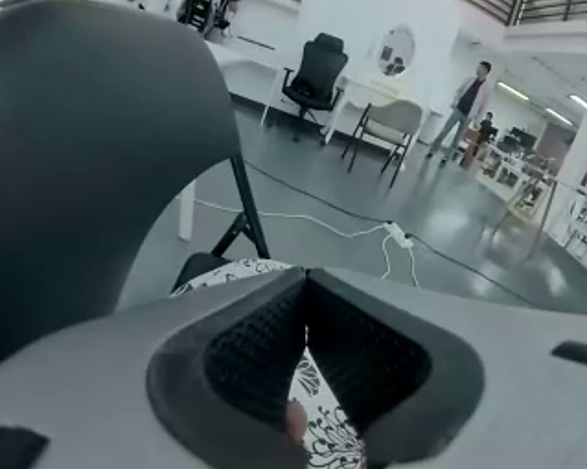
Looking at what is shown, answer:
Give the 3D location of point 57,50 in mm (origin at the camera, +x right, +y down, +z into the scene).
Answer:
(-117, -78, 90)

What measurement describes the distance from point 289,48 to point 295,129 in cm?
90.6

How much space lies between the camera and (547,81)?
3.952 metres

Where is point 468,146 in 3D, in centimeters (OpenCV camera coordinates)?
(325.4, -143.5, 443.9)

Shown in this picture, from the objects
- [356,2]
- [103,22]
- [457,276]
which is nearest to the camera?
[103,22]

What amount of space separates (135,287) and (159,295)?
0.267 ft

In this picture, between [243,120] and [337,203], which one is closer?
[337,203]

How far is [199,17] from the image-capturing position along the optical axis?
5.207 feet

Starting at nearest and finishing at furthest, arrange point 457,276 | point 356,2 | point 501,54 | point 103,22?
point 103,22 < point 457,276 < point 356,2 < point 501,54

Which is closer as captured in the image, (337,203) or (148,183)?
(148,183)

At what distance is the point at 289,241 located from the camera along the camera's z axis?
1.345 m

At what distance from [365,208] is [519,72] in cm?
544.9

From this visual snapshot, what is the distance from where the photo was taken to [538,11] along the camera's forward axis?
2.739 meters

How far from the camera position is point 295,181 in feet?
6.144

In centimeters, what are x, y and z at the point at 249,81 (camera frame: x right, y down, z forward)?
(-51.3, -166.9, 273.4)

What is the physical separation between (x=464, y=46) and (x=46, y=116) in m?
6.048

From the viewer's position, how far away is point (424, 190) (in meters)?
2.665

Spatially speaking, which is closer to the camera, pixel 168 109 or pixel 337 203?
pixel 168 109

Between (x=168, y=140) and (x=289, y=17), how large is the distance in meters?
2.969

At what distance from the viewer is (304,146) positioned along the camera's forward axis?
252.8cm

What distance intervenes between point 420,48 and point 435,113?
238.5 centimetres

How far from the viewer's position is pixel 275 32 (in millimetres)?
2362

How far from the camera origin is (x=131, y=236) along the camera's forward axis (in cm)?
18.0
